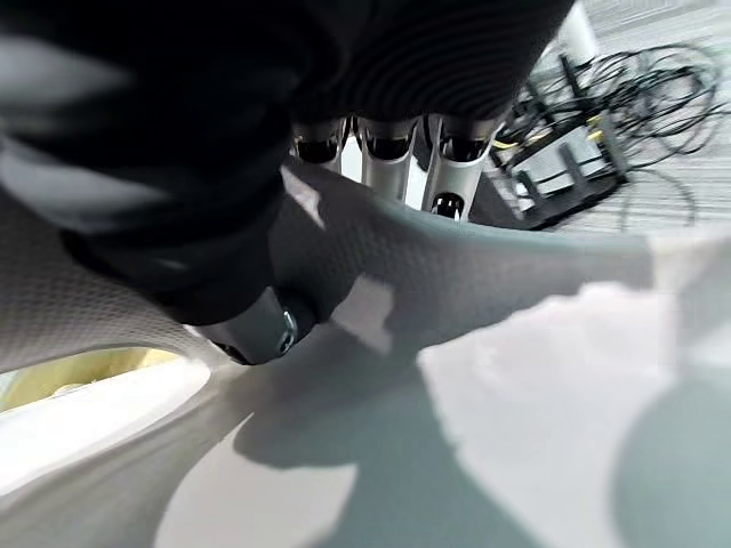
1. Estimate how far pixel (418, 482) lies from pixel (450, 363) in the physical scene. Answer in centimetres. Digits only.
4
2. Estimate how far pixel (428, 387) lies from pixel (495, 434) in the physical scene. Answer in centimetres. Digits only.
2
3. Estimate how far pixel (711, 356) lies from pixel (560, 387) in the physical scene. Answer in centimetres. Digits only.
4
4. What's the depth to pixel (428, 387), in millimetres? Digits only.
105
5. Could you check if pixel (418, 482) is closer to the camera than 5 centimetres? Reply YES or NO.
NO.
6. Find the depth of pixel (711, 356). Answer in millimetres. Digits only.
97
